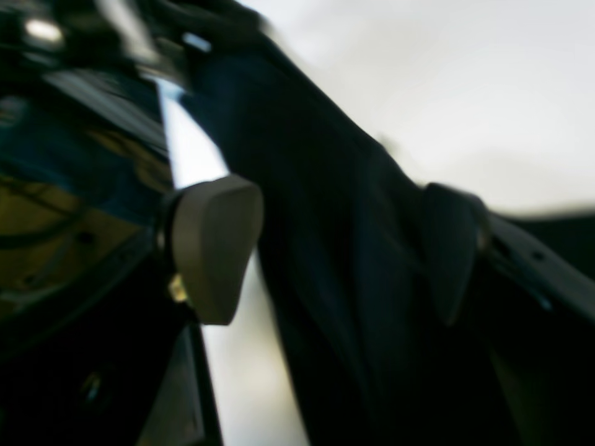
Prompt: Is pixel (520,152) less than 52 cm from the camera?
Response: yep

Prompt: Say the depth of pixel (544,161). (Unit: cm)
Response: 20.7 cm

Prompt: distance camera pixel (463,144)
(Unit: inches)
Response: 9.5 in

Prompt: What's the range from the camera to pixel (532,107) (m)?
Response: 0.225 m

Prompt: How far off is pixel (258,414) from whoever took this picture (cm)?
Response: 24.1 cm

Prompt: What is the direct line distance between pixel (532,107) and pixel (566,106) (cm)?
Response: 2.1 cm

